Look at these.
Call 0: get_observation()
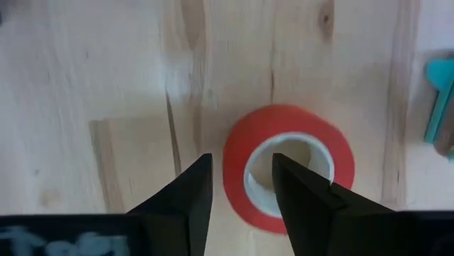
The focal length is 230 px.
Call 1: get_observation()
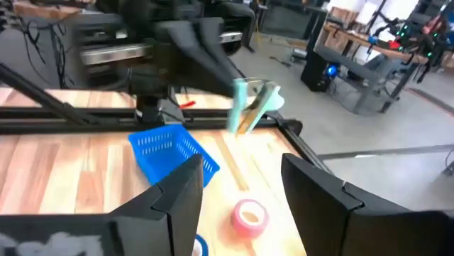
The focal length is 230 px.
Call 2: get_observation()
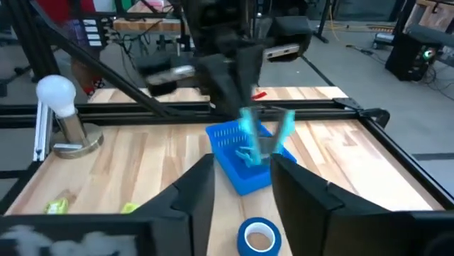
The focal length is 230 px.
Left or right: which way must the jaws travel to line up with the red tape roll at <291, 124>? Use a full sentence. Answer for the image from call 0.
With respect to the fingers, the red tape roll at <291, 124> is located on the right.
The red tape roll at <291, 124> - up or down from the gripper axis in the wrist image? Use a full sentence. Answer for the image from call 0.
For pointing at the red tape roll at <291, 124>, the required shift in the wrist image is up.
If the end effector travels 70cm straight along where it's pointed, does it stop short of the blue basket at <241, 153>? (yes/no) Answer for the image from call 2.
No.
